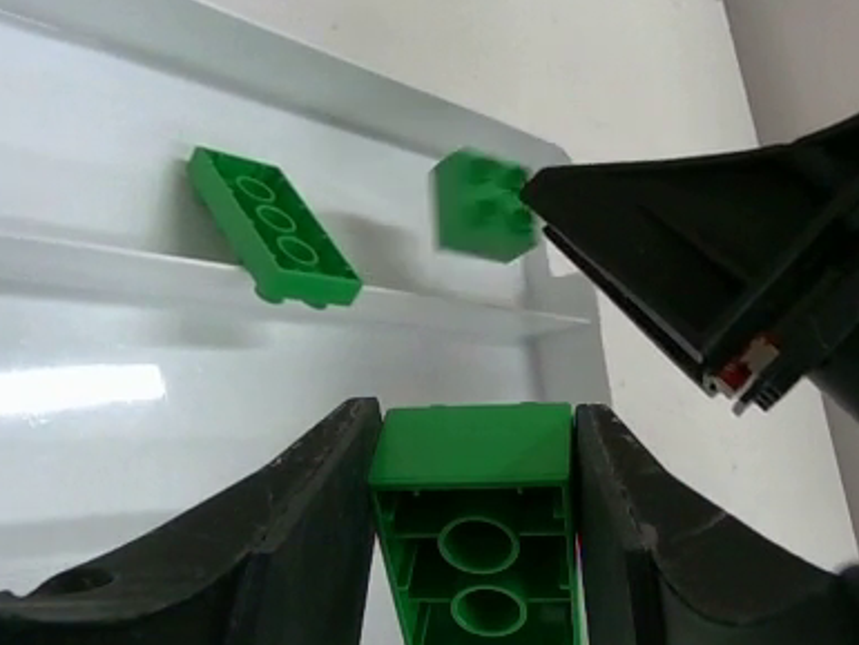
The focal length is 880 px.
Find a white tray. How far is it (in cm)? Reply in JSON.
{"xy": [76, 367], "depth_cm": 23.7}
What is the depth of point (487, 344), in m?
0.375
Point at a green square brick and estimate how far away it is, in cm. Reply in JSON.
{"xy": [483, 217], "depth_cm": 29.0}
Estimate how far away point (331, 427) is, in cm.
12.8
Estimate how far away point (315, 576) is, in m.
0.095
